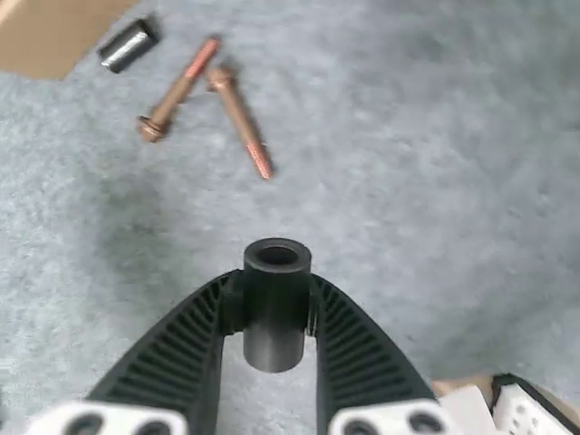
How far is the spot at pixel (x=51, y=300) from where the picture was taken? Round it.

About 0.31 meters.

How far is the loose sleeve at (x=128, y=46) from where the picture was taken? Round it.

About 0.25 meters.

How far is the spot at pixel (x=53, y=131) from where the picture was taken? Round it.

About 0.29 meters.

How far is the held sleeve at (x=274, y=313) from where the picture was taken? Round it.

About 0.11 meters.

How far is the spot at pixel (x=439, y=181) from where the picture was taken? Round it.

About 0.24 meters.

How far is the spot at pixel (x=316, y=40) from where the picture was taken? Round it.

About 0.24 meters.

